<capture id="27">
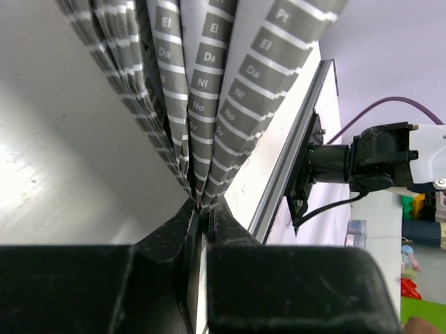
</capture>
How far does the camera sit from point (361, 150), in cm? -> 38.3
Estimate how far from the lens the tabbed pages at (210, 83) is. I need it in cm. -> 7.9
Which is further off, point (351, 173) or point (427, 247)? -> point (427, 247)
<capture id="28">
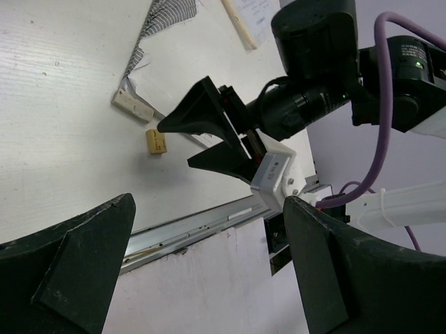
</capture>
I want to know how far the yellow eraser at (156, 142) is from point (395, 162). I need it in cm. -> 64.7
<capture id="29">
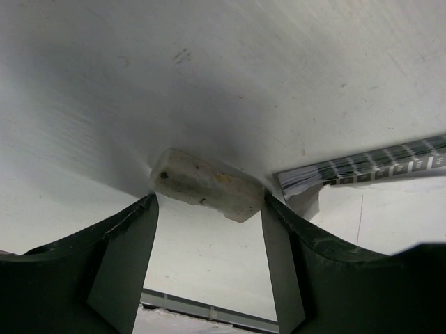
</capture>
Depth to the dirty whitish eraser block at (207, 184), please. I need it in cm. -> 12.7
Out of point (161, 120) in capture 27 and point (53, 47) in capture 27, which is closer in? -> point (161, 120) in capture 27
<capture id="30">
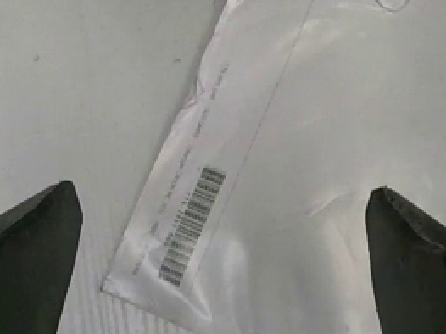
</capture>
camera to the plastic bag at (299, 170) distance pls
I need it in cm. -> 28.3
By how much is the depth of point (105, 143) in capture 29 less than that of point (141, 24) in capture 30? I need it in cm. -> 18.6
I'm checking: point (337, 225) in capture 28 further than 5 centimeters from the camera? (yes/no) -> yes
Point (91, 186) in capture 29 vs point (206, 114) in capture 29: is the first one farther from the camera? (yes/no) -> yes
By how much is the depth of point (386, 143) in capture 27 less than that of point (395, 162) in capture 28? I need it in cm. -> 35.0
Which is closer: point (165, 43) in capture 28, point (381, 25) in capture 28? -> point (381, 25) in capture 28
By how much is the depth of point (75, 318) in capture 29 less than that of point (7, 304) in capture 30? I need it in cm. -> 4.0
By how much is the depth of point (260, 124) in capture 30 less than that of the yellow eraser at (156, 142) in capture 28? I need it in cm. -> 7.8
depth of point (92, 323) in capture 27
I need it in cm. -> 3.0
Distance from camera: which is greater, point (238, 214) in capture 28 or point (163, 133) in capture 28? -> point (238, 214) in capture 28
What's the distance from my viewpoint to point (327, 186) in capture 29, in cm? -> 13.3
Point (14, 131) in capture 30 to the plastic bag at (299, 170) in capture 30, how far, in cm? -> 12.9
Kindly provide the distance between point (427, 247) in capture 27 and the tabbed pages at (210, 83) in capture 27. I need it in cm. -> 257.2
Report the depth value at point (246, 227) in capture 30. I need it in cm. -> 28.2
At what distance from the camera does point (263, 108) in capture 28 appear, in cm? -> 27.9
